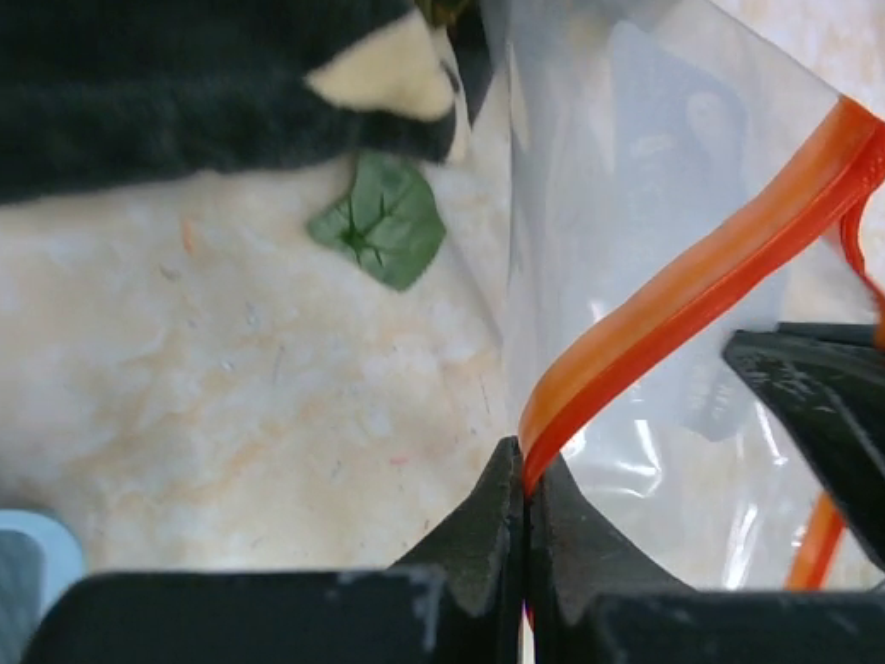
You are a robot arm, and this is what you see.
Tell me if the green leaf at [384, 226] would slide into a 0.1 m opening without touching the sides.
Yes
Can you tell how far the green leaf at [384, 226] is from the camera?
13.0 in
